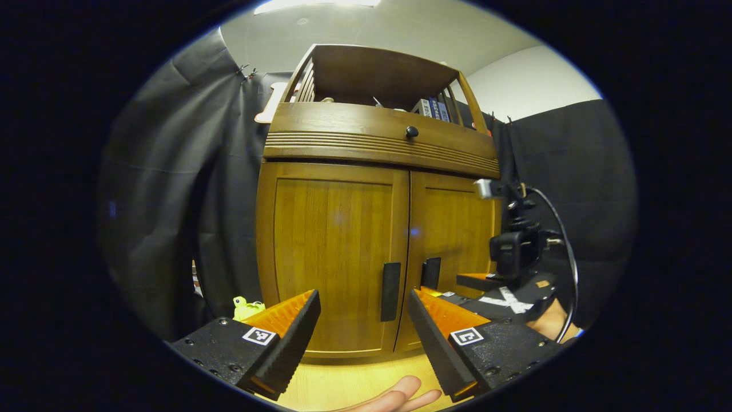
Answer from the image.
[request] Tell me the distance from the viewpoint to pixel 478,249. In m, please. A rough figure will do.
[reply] 0.36m
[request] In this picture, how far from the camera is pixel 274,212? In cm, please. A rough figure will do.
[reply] 27cm
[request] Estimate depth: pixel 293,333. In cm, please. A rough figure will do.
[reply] 7cm
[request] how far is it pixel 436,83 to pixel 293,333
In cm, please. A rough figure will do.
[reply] 97cm
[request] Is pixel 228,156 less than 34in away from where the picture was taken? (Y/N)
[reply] Y
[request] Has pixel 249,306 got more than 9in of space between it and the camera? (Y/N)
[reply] Y
